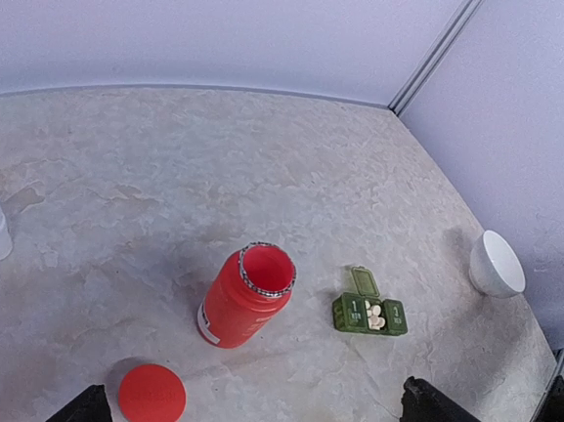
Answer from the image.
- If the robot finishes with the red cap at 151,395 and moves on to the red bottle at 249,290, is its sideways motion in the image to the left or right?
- right
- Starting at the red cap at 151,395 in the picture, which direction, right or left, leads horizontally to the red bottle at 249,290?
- right
